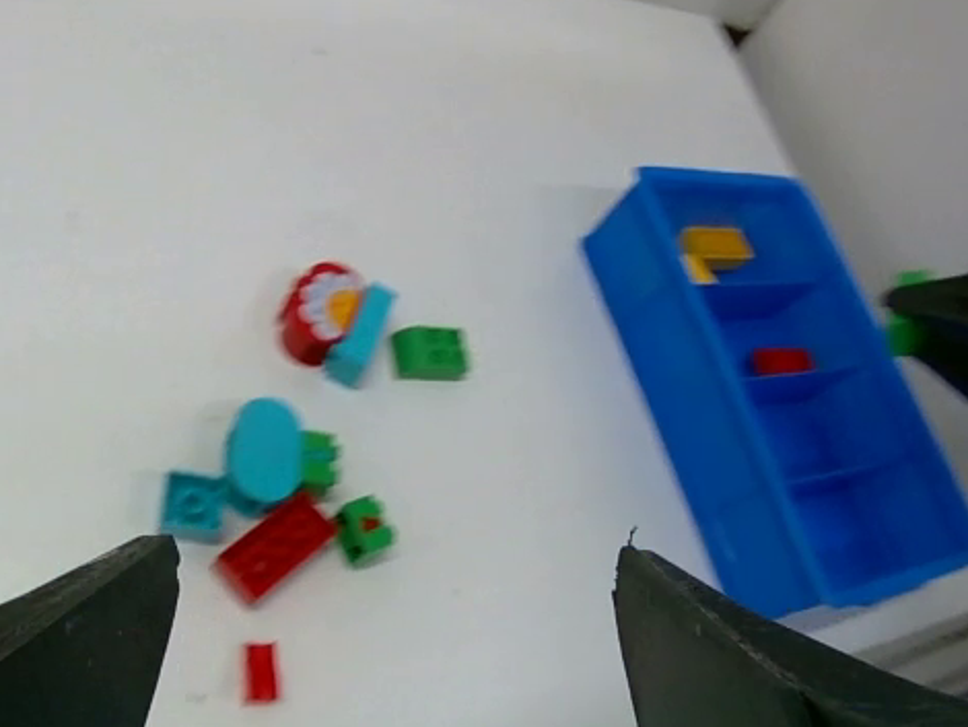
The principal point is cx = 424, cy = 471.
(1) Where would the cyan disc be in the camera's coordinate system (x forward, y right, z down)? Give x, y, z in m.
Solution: 0.445, -0.089, -0.011
